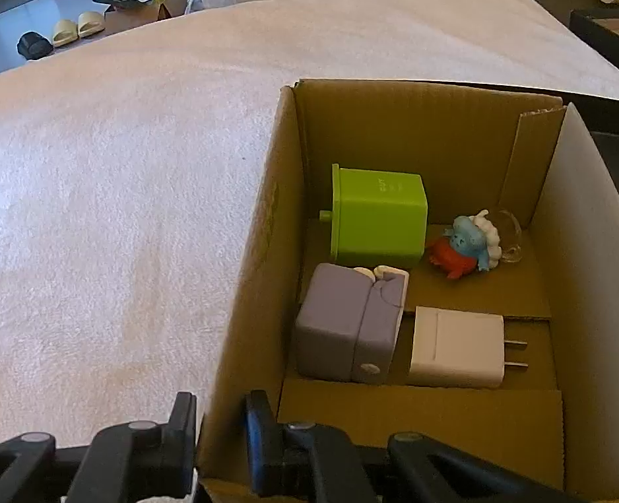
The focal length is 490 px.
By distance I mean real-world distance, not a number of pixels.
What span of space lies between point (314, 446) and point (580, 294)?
177 mm

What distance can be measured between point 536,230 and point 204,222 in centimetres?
21.3

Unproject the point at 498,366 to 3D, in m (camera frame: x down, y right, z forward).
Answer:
(0.052, 0.091, 0.216)

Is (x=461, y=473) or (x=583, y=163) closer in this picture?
(x=461, y=473)

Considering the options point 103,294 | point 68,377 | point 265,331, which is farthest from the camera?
point 103,294

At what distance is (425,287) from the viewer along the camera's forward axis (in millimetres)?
261

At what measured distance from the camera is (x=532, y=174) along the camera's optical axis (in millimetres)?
259

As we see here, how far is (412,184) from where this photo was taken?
25.4 cm

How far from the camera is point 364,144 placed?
0.262 m

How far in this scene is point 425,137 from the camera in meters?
0.255

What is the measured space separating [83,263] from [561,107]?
0.310 m

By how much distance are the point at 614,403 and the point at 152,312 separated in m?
0.244

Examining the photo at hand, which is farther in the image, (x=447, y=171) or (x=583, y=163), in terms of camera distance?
(x=447, y=171)

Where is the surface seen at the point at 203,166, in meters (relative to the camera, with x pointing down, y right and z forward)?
(-0.066, -0.080, 0.367)

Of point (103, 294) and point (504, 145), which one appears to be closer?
point (504, 145)

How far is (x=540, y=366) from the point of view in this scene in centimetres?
22.8

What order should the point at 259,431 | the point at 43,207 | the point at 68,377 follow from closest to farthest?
1. the point at 259,431
2. the point at 68,377
3. the point at 43,207

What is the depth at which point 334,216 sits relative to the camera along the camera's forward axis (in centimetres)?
24.3

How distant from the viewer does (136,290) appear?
11.29 inches

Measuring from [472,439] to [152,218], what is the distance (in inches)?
9.82

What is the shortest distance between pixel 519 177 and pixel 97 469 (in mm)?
259

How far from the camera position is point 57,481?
0.077 metres

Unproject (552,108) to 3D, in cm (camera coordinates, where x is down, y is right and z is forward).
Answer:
(-7.6, 13.1, 23.0)
